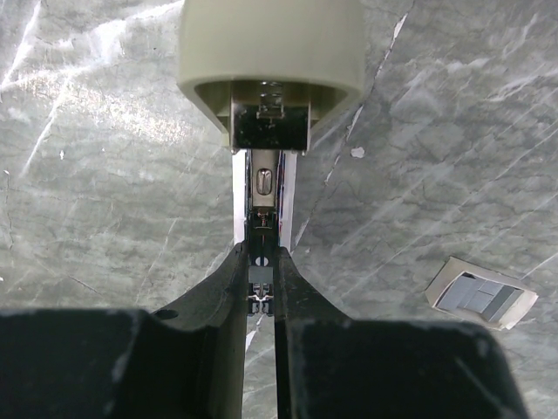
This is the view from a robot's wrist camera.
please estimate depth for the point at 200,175 approx. 17 cm
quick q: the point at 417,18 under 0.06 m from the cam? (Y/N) N
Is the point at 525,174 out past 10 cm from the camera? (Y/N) Y
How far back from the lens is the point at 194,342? approx. 5 cm
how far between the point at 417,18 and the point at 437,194 approx. 9 cm
